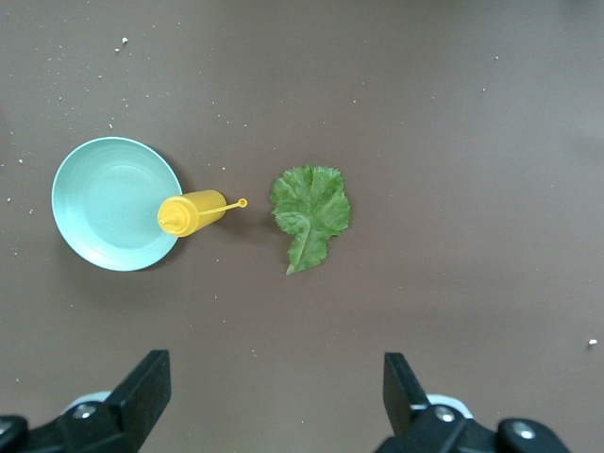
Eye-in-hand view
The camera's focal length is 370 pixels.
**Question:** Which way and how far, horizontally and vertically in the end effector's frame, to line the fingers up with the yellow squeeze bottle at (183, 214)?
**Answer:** The in-plane displacement from the gripper axis to the yellow squeeze bottle at (183, 214) amounts to 12.1 centimeters to the left and 4.6 centimeters up.

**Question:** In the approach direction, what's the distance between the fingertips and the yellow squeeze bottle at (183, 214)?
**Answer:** Projected onto the approach axis, the distance from the fingertips to the yellow squeeze bottle at (183, 214) comes to 25.1 centimeters.

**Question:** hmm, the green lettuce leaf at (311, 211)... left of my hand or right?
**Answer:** For alignment with the green lettuce leaf at (311, 211), the direction of travel is right.

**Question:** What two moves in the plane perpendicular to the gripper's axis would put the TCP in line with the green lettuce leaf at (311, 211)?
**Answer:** To line the gripper up with the green lettuce leaf at (311, 211) in its own frame, it should move 2.6 centimeters to the right and 3.9 centimeters up.

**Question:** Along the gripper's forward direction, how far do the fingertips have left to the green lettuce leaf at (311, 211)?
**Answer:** Moving straight along its axis, the tool tip reaches the level of the green lettuce leaf at (311, 211) after 39.1 centimeters.

